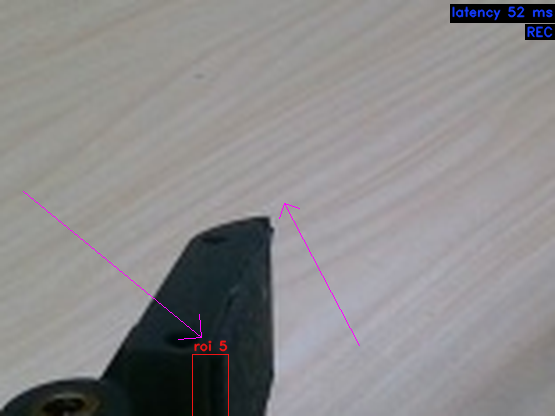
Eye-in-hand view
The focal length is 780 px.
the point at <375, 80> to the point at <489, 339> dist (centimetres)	13
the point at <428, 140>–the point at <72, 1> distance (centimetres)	18
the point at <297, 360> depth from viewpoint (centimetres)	24
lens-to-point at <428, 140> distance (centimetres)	31
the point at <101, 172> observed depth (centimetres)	30
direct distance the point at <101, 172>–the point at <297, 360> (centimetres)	11
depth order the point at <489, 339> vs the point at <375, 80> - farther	point at <375, 80>
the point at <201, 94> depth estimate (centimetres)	33
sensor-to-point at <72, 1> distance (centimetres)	38
